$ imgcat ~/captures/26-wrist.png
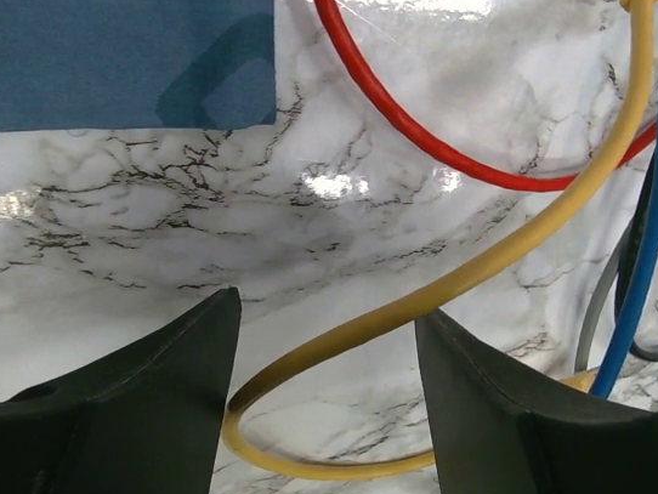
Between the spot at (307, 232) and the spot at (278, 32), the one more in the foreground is the spot at (278, 32).
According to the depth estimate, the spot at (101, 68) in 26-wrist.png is 11.9 cm from the camera.
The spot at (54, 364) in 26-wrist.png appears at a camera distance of 15.2 cm.
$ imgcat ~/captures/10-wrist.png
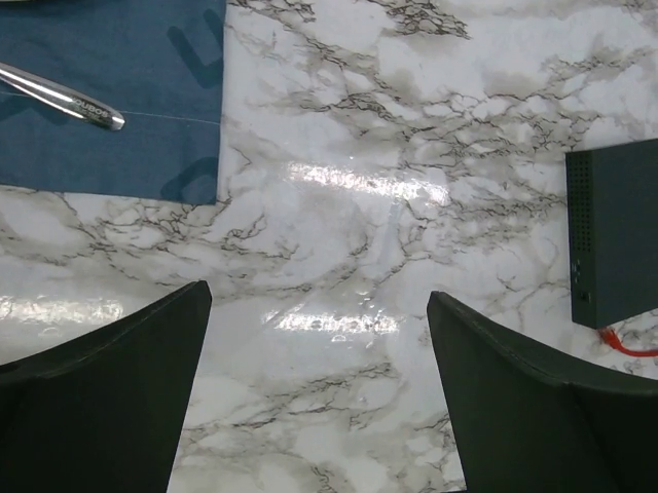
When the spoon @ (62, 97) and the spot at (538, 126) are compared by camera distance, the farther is the spot at (538, 126).
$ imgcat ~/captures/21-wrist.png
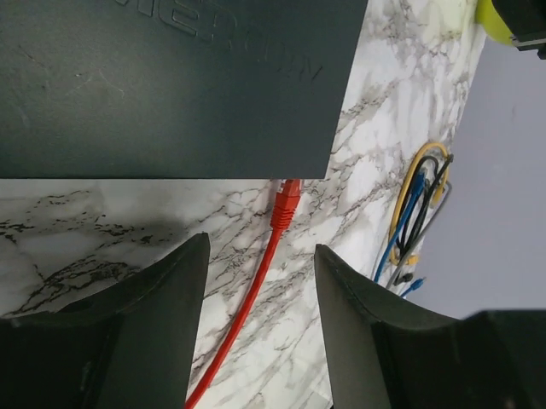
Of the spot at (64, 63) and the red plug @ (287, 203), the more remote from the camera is the red plug @ (287, 203).
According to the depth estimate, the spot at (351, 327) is 8.2 cm from the camera.
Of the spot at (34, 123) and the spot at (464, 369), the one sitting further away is the spot at (34, 123).
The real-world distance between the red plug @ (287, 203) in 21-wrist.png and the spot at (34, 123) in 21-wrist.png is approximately 13.0 cm.
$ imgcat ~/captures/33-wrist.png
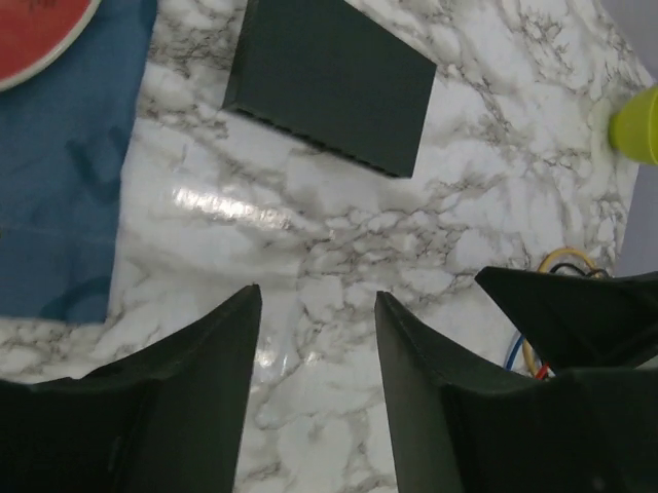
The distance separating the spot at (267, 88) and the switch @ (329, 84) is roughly 4.8 cm.
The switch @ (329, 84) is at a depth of 27.9 cm.
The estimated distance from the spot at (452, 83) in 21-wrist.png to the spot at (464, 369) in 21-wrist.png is 52.2 cm.
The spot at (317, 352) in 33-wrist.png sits 33.0 cm from the camera.
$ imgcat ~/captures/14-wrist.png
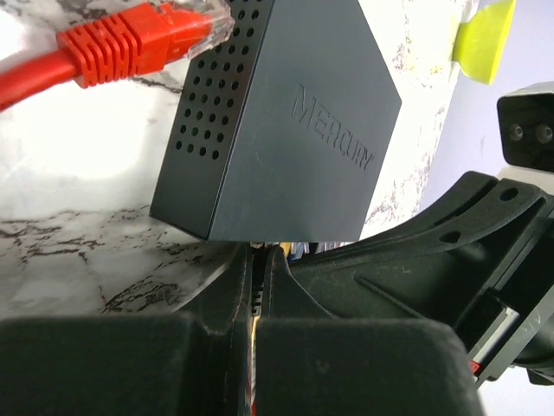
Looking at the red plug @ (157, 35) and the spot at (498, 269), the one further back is the spot at (498, 269).
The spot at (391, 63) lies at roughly 26.8 cm from the camera.
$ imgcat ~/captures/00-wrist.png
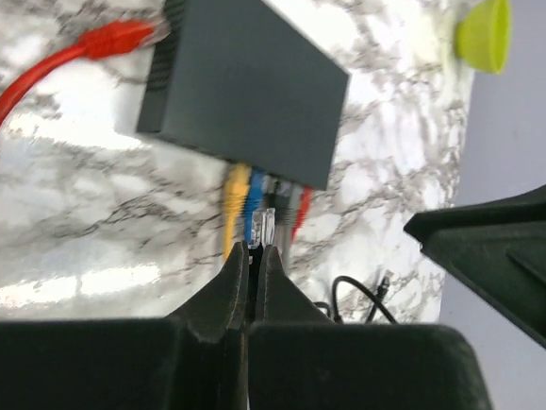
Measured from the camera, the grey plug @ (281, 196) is 27.1 cm away.
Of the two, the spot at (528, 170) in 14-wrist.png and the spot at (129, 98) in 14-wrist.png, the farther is the spot at (528, 170) in 14-wrist.png.
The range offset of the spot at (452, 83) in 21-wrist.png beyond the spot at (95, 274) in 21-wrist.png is 34.2 cm.
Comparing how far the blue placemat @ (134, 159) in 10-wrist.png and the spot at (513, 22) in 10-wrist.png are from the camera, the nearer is the blue placemat @ (134, 159) in 10-wrist.png.
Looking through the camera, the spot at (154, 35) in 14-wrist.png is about 7.6 cm away.
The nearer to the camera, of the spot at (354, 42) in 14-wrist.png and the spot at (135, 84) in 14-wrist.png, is the spot at (135, 84) in 14-wrist.png.
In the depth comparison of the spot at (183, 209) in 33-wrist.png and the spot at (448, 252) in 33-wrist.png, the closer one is the spot at (183, 209) in 33-wrist.png.
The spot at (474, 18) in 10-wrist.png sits 30.2 cm from the camera.
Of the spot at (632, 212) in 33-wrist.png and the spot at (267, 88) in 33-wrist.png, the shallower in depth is the spot at (267, 88) in 33-wrist.png.
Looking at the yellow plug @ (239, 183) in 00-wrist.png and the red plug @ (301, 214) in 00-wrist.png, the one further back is the red plug.
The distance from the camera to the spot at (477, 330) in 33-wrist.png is 45.3 cm.
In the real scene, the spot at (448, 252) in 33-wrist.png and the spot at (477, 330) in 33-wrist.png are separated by 10.9 cm, point to point.
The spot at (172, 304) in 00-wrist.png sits 23.3 cm from the camera.
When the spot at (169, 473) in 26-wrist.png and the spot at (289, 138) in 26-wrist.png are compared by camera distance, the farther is the spot at (289, 138) in 26-wrist.png.
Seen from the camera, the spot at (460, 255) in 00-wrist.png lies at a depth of 16.3 cm.
